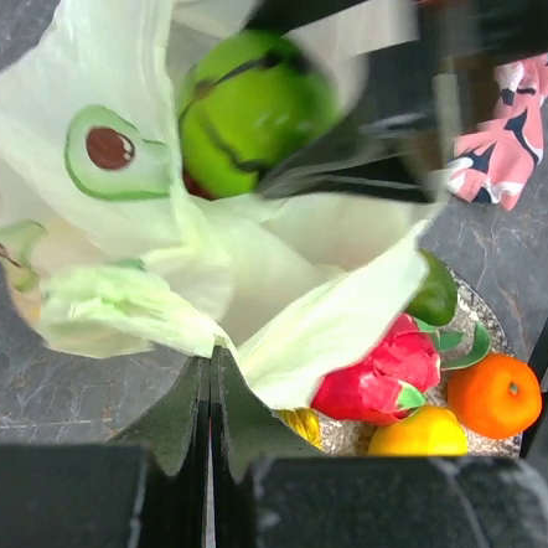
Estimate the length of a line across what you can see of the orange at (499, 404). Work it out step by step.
Physical size ≈ 6.4 cm
Opposite edges: (478, 364), (515, 434)
Size in the image = √((515 - 478)² + (434 - 364)²) = 79 px
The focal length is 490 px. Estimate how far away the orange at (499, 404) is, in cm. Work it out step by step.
Distance = focal length · physical size / size in the image = 490 · 6.4 / 79 = 39.7 cm
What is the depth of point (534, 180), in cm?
55.2
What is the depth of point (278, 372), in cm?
17.0
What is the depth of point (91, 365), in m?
0.39
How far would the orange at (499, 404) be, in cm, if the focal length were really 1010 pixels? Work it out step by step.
Distance = focal length · physical size / size in the image = 1010 · 6.4 / 79 = 81.8 cm
